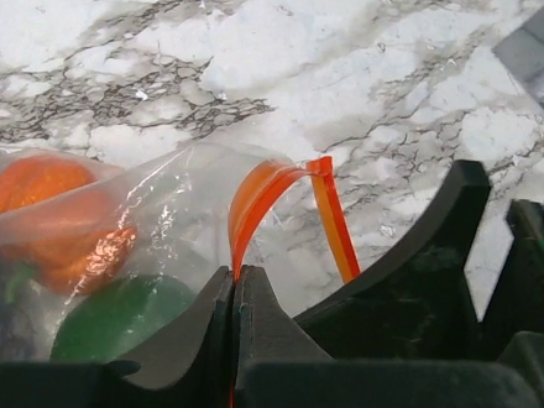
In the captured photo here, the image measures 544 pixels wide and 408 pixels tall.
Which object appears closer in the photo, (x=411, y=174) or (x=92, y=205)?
(x=92, y=205)

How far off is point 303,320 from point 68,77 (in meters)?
0.24

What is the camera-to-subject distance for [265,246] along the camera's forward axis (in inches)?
12.42

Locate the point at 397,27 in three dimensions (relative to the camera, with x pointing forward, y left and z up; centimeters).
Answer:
(38.2, -9.8, 13.7)

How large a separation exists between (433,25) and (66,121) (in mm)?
287

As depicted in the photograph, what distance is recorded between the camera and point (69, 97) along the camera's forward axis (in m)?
0.32

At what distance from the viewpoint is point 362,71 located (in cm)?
36.6

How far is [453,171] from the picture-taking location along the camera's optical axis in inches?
6.89

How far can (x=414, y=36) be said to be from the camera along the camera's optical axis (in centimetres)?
38.3

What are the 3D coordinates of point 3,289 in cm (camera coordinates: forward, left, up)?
(24.1, 13.7, -4.4)

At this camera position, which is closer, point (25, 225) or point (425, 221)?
point (425, 221)

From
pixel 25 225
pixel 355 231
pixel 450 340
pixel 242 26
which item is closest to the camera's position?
pixel 450 340

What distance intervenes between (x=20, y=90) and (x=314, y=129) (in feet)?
0.65

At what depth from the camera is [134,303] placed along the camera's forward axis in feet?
0.79

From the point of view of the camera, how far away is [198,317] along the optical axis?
0.325 ft

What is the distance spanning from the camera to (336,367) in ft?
0.11

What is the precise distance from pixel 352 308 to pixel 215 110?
0.19 m
